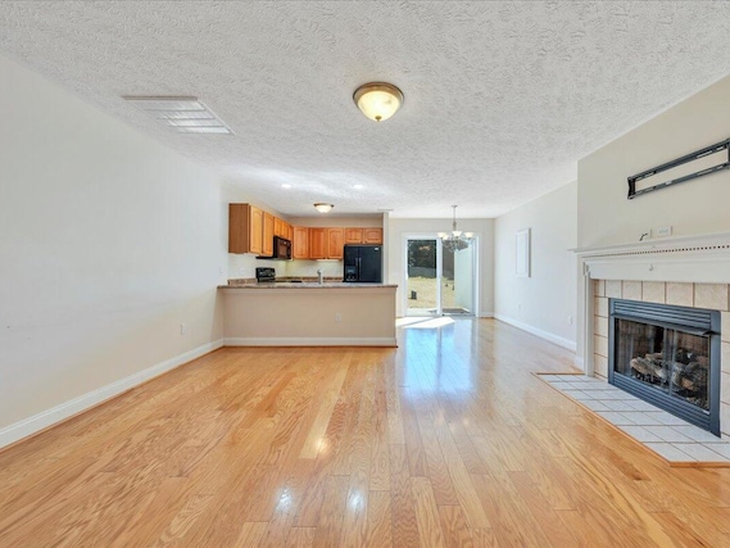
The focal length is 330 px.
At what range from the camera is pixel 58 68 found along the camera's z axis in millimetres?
2241

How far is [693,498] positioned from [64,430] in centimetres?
375

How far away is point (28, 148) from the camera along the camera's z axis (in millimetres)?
2280

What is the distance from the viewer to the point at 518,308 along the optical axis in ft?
20.8

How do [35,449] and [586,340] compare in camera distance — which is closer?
[35,449]

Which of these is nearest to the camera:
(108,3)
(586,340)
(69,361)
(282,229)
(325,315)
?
(108,3)

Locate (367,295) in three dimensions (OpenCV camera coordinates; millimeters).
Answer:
(52, 329, 4930)

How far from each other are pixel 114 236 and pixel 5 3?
1.65 metres

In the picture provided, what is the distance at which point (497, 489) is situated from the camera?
1.60 metres

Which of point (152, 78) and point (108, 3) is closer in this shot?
point (108, 3)

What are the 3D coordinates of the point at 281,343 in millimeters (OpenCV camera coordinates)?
(-1226, 1033, 4951)

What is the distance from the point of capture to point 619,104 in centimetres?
242

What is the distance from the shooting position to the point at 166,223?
3.63 m

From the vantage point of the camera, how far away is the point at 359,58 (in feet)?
6.61

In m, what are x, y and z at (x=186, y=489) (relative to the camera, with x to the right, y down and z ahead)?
(-0.88, 1.07, 1.68)

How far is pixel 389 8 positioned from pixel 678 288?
2818 millimetres

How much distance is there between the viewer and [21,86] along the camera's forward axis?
87.8 inches

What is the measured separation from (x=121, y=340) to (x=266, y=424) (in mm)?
1704

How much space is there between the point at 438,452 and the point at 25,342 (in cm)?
276

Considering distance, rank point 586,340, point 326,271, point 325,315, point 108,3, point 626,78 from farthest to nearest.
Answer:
point 326,271 > point 325,315 > point 586,340 > point 626,78 > point 108,3

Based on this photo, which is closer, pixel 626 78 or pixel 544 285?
pixel 626 78

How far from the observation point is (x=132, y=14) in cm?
175

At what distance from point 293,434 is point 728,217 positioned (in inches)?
126
